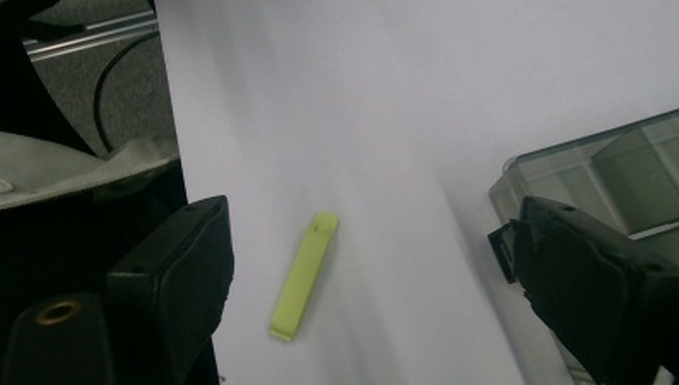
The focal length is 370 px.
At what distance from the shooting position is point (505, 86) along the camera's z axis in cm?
23.1

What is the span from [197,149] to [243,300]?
0.095 m

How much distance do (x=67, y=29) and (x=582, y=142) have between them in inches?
52.89

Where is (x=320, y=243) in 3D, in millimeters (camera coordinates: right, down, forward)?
(-10, 26, 190)

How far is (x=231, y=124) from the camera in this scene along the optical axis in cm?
22.9

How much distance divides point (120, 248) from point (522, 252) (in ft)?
0.779

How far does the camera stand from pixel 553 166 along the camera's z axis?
21.0 cm

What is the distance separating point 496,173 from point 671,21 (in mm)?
167

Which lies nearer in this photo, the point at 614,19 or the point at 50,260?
the point at 50,260

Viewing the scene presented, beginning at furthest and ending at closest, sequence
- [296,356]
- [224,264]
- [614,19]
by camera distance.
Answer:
[614,19]
[296,356]
[224,264]

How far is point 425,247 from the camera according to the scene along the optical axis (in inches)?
7.81

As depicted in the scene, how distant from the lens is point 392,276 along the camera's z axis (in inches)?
7.62

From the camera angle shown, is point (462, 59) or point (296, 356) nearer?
point (296, 356)

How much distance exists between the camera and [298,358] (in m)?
0.182

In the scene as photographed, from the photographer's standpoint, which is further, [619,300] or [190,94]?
[190,94]

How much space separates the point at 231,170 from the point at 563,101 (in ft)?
0.672

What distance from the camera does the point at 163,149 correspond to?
13.27 inches

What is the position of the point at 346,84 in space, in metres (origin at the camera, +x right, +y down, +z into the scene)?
(0.004, -0.068, 0.236)

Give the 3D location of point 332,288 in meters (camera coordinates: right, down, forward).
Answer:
(-0.004, 0.050, 0.193)

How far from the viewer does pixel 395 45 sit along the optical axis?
24.5 cm

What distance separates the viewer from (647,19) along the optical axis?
24.4 centimetres

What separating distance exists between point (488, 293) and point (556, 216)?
0.120 metres

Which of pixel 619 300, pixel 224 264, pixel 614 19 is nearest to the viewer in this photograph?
pixel 619 300
